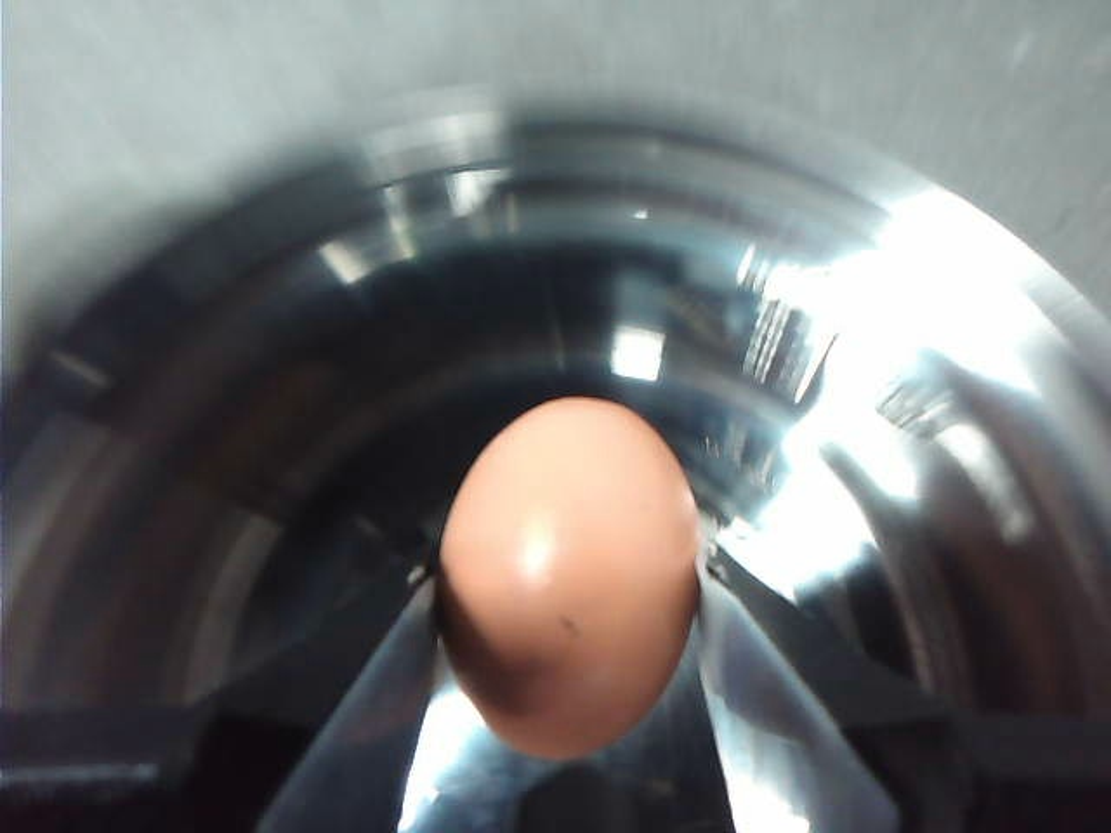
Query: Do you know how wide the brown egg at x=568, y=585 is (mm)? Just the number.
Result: 38
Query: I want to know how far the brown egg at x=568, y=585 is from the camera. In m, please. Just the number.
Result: 0.105
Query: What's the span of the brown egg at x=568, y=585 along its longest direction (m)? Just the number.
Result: 0.054
